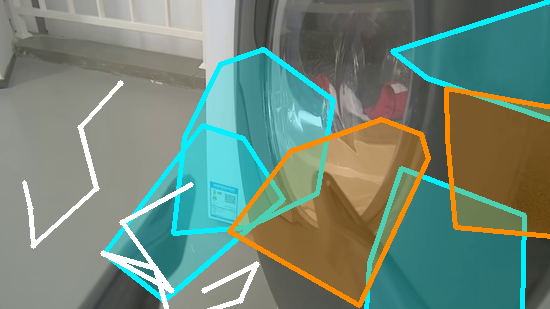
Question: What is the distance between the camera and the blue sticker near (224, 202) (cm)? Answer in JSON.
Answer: {"result_cm": 63.5}

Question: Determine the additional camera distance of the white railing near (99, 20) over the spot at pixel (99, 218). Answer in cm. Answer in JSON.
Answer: {"result_cm": 58.0}

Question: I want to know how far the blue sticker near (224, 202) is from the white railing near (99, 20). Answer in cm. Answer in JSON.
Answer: {"result_cm": 104.5}

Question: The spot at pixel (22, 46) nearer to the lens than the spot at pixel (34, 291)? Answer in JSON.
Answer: {"result": false}

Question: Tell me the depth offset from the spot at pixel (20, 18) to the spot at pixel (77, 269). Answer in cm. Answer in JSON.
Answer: {"result_cm": -68.7}

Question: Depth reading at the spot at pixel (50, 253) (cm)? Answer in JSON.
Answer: {"result_cm": 50.9}

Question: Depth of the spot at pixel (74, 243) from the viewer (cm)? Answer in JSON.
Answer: {"result_cm": 53.5}

